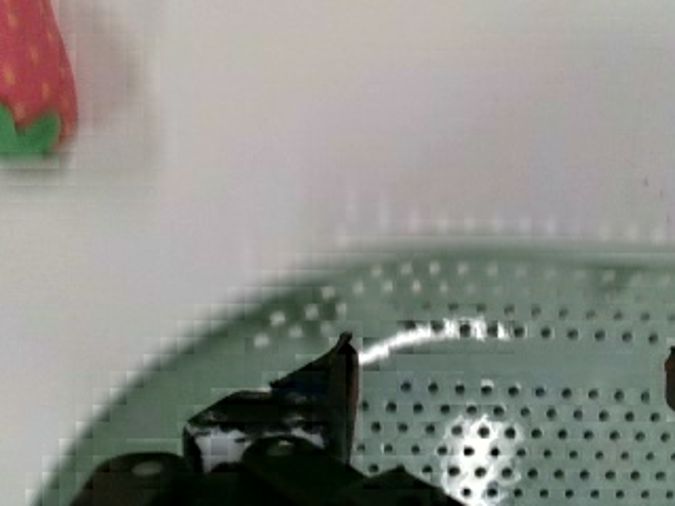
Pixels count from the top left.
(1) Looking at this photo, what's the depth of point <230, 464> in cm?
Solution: 10.8 cm
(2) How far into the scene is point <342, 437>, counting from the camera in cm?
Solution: 12.2 cm
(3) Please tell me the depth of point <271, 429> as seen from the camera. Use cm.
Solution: 11.3 cm
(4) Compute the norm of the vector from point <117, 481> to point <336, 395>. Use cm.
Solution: 4.5 cm
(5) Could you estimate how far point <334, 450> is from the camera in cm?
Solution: 11.6 cm
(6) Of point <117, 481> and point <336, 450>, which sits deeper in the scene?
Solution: point <336, 450>
